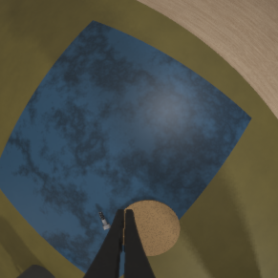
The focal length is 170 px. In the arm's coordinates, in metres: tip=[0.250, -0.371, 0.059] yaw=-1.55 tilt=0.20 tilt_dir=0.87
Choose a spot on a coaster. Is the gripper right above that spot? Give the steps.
Coaster: at (155, 225)
Where the gripper would land: (138, 188)
Gap right in the picture ≈ 0.023 m
Gap up in the picture ≈ -0.053 m
Picture right, in the arm's axes = (cos(yaw), sin(yaw)) = (cos(-1.55), sin(-1.55)) = (0.021, -1.000)
Picture up, in the arm's axes = (-sin(yaw), cos(yaw)) = (1.000, 0.021)
Move = gap right * picture right + gap up * picture up = 0.023 * (0.021, -1.000) + (-0.053) * (1.000, 0.021) = (-0.053, -0.024) m
Goal = tip + move = (0.250, -0.371) + (-0.053, -0.024) = (0.197, -0.395) m
Length of the move = sqrt((-0.053)^2 + (-0.024)^2) = 0.058 m
Lined up (within 0.02 m)? 0.058 >= 0.02, so no
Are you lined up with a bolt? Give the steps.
Bolt: at (104, 222)
Where the gripper would land: (138, 188)
Gap right in the picture ≈ -0.047 m
Gap up in the picture ≈ -0.049 m
Picture right, in the arm's axes = (cos(yaw), sin(yaw)) = (cos(-1.55), sin(-1.55)) = (0.021, -1.000)
Picture up, in the arm's axes = (-sin(yaw), cos(yaw)) = (1.000, 0.021)
Move = gap right * picture right + gap up * picture up = -0.047 * (0.021, -1.000) + (-0.049) * (1.000, 0.021) = (-0.050, 0.046) m
Goal = tip + move = (0.250, -0.371) + (-0.050, 0.046) = (0.200, -0.325) m
Length of the move = sqrt((-0.050)^2 + 0.046^2) = 0.068 m
Lined up (within 0.02 m)? 0.068 >= 0.02, so no
